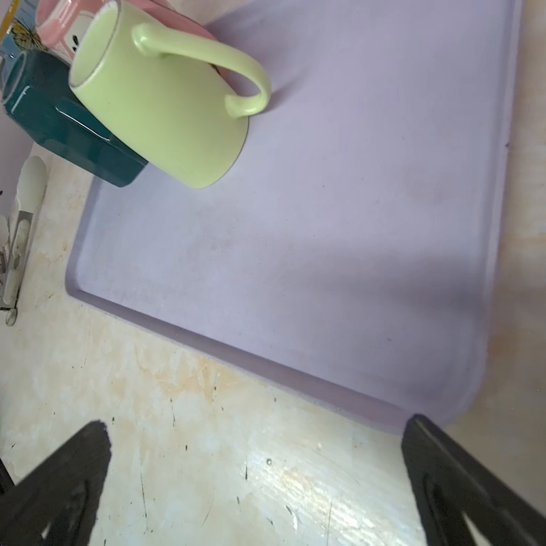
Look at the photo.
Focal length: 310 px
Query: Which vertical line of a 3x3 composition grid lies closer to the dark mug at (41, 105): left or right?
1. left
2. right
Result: 1.
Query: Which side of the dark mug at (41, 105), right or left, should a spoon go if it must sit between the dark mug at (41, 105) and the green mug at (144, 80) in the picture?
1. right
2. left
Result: 1.
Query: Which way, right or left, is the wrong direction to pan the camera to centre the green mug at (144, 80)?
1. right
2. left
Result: 1.
